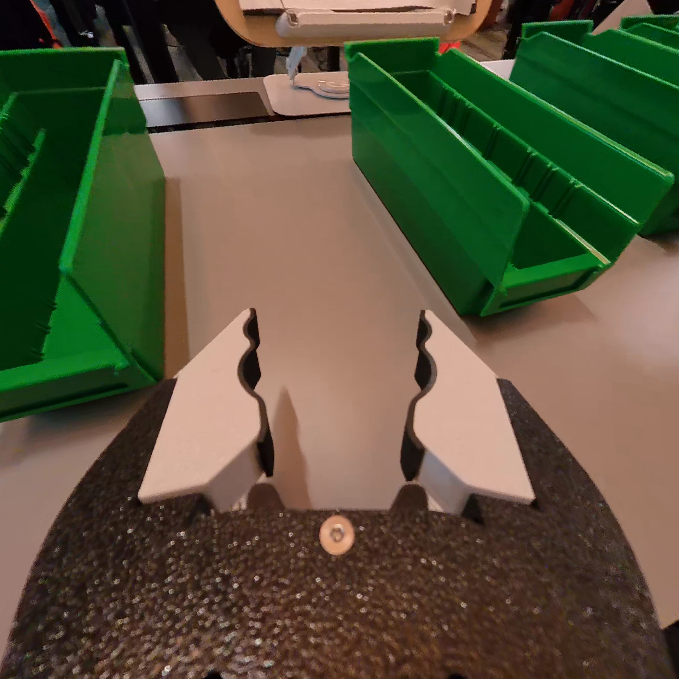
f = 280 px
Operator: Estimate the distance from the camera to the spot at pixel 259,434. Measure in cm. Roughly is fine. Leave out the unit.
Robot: 7
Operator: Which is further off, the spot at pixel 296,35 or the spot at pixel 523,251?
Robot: spot at pixel 296,35
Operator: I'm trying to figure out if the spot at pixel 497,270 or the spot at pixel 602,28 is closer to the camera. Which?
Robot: spot at pixel 497,270
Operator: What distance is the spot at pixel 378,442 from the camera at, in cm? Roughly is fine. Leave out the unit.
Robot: 18
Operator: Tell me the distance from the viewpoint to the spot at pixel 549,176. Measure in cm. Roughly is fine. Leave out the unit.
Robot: 22
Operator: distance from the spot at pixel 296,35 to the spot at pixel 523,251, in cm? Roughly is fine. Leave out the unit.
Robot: 35
